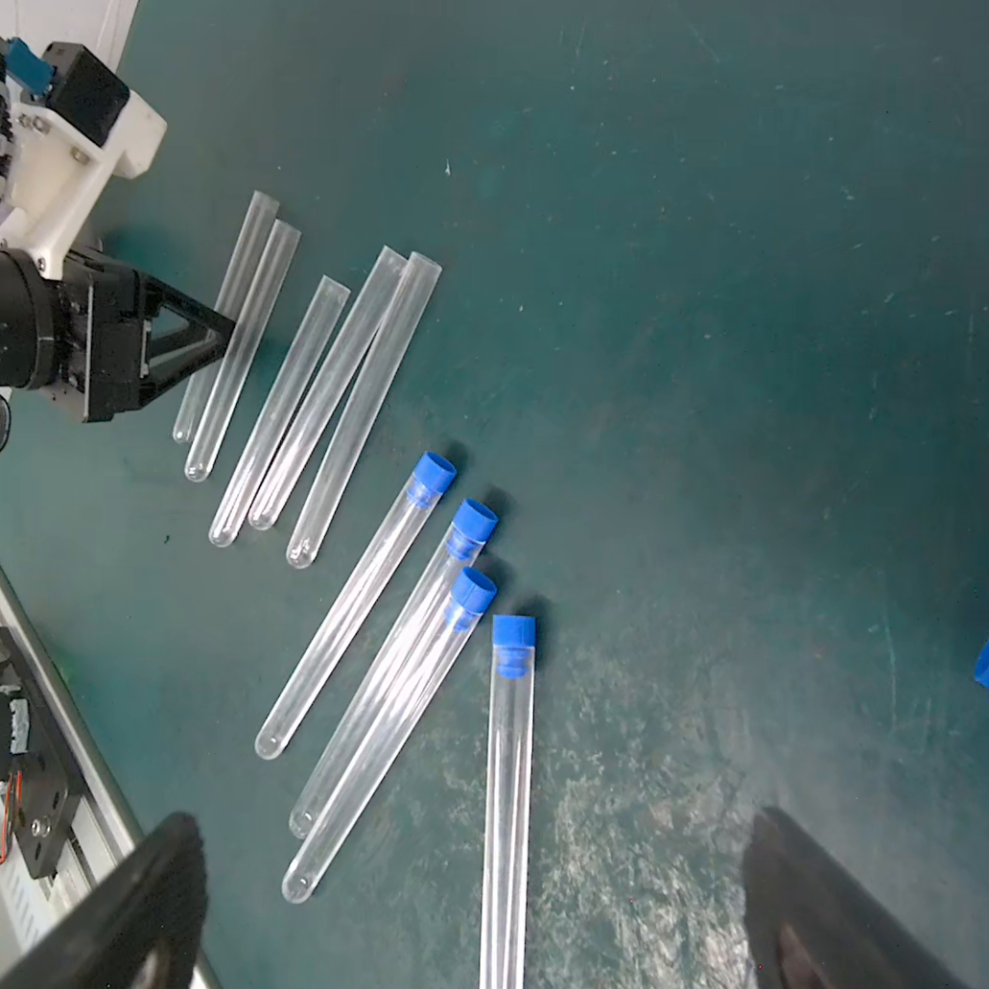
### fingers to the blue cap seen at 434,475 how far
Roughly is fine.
approx 7 inches

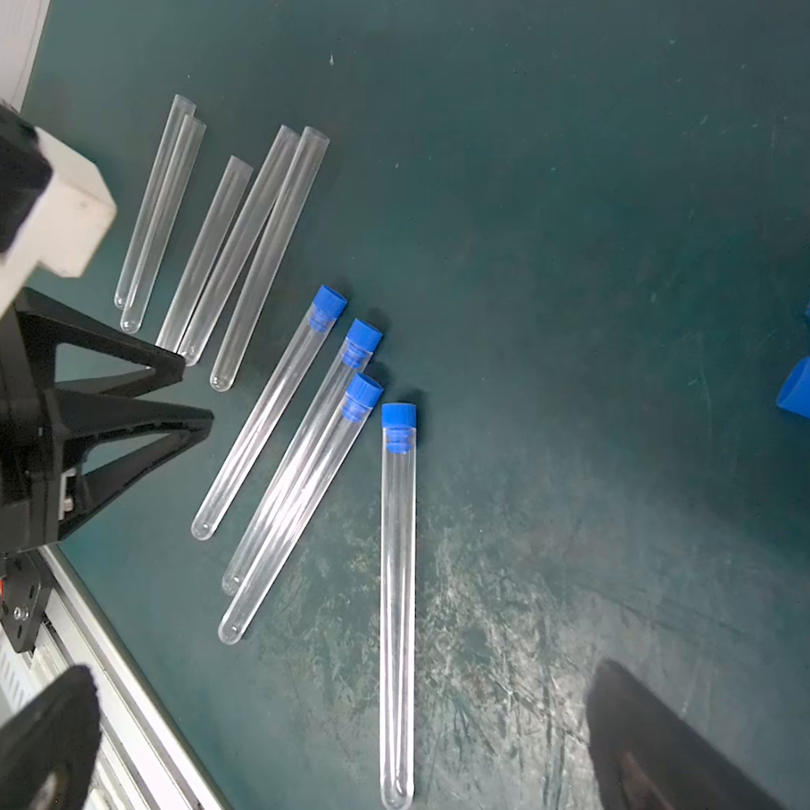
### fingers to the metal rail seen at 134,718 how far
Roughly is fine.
approx 12 inches

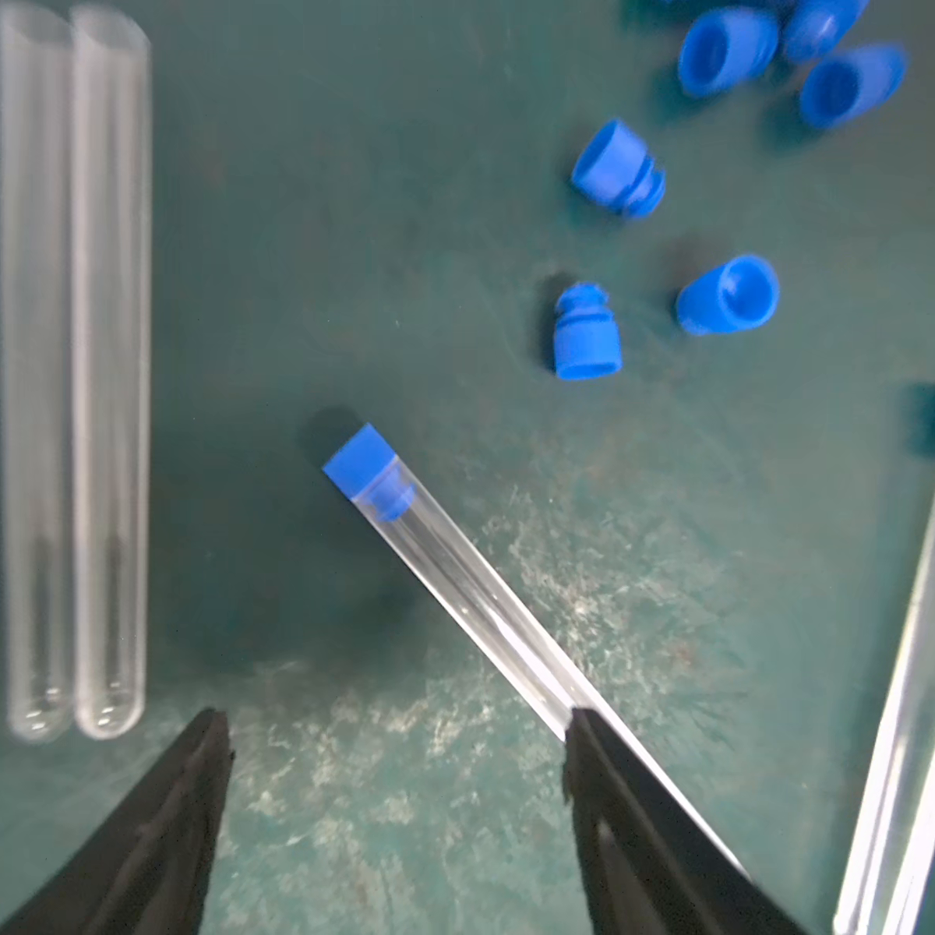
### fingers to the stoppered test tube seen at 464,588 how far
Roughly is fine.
approx 2 inches

